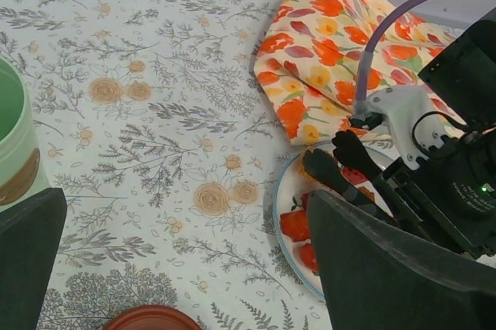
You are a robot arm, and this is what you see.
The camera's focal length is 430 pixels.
The straight-line distance between the gripper tips and the plate @ x=295, y=185 is 0.36 m.
Relative to the gripper, the dark red lid @ x=157, y=327 is on the left.
The forward distance from the fingertips along the approach axis to the dark red lid @ x=157, y=327 is 0.04 m.
